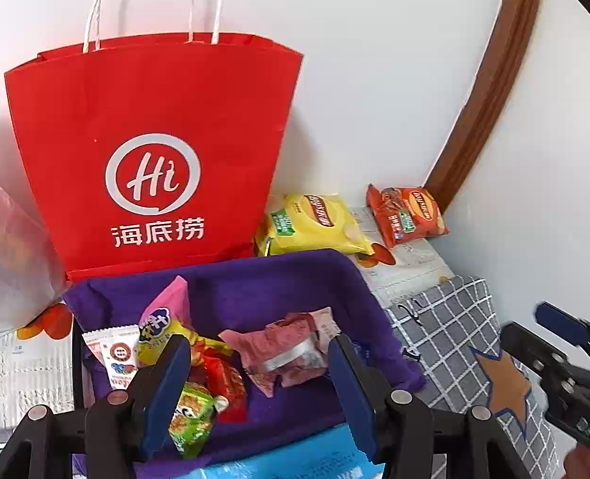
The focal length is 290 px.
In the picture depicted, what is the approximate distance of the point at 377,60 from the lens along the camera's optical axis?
34.7cm

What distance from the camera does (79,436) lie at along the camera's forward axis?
0.161 feet

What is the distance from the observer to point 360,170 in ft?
1.63

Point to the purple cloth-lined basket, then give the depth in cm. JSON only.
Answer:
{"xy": [264, 283], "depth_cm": 35.0}

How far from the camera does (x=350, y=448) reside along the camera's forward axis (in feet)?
0.60

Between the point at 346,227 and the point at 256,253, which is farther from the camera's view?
the point at 346,227

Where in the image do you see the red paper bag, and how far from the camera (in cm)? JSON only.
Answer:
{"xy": [152, 152], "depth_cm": 20.5}

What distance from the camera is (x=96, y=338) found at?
0.14 m

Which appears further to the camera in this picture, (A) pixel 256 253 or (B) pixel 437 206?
(B) pixel 437 206

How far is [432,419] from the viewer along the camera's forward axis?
6.3cm

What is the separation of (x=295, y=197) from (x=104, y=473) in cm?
41.4

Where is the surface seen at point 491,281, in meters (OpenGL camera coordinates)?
(0.440, -0.080, -0.529)

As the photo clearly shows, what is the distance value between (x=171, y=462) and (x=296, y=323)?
163 mm

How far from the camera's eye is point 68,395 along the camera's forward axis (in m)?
0.19

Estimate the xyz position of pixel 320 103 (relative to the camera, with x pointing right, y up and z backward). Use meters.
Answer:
(0.040, 0.188, -0.367)

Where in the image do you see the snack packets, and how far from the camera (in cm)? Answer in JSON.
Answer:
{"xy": [216, 363], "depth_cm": 22.4}

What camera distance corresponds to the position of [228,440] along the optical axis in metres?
0.21

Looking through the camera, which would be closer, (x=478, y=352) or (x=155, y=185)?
(x=155, y=185)

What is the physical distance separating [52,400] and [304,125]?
45.4 cm

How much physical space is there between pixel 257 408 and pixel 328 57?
41.0 cm
